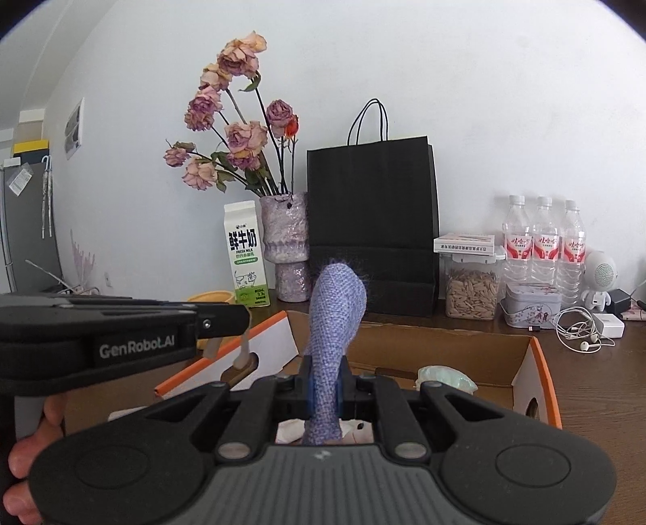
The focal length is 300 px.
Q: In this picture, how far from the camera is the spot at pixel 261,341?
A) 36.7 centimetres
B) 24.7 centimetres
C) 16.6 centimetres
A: A)
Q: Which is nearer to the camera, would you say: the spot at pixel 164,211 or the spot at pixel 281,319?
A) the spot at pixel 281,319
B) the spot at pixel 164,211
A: A)
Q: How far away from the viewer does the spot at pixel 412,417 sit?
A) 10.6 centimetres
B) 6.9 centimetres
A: B)
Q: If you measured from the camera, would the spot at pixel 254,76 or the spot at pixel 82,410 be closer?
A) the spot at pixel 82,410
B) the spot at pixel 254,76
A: A)
